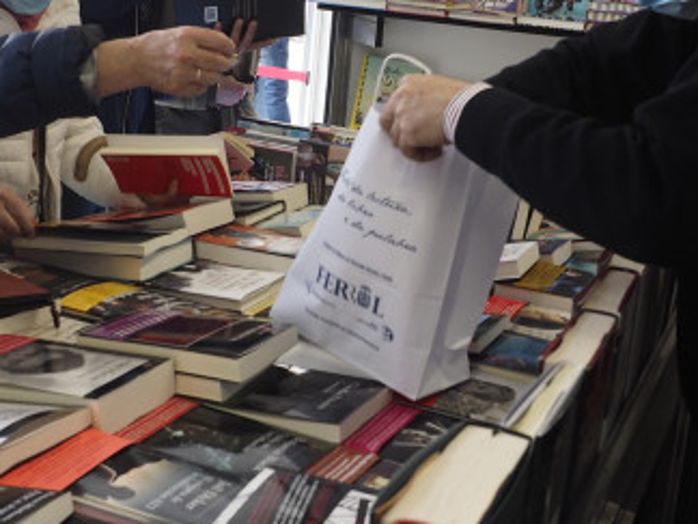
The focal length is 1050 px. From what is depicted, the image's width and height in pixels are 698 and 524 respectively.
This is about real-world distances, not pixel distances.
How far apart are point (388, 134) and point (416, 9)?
212 cm

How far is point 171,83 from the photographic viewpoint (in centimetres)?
147

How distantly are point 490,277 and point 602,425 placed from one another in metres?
0.55

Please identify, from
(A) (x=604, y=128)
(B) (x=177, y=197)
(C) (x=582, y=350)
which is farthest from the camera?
(B) (x=177, y=197)

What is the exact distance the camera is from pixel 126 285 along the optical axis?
1641 mm

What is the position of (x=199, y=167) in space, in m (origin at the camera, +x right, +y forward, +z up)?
(-0.25, 1.76, 0.16)

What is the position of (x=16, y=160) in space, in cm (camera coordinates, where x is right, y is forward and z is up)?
(-68, 214, 21)

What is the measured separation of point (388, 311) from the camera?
136 centimetres

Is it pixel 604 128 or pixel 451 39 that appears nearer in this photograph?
pixel 604 128

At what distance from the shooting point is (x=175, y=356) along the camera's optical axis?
1.33 meters

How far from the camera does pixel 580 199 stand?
1239 mm

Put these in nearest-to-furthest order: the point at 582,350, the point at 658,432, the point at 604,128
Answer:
the point at 604,128 < the point at 582,350 < the point at 658,432

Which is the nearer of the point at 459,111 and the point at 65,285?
the point at 459,111

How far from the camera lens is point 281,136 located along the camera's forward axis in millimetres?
2575

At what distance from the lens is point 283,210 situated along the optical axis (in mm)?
2115

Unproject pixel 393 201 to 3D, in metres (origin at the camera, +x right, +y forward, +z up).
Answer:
(0.06, 1.37, 0.08)

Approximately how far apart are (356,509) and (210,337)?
381 millimetres

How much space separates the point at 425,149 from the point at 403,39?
243cm

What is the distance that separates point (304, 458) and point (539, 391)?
1.21ft

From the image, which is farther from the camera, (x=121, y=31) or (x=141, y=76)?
(x=121, y=31)

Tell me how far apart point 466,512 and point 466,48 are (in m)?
2.78

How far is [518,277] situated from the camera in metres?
1.83

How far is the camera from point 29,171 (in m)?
2.15
